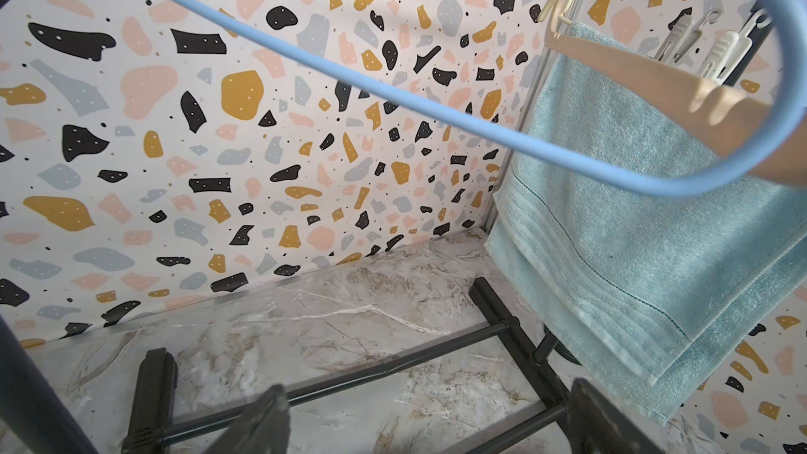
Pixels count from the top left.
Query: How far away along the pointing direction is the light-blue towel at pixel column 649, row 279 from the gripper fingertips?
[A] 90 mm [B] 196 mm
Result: B
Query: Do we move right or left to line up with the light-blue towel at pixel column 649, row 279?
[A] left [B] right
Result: B
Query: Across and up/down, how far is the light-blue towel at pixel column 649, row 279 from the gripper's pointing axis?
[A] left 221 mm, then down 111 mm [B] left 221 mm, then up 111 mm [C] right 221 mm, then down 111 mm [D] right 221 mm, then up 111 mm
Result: C
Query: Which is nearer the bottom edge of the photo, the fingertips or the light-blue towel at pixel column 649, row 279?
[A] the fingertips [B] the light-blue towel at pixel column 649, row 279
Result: A
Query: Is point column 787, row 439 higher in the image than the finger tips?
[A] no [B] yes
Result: A
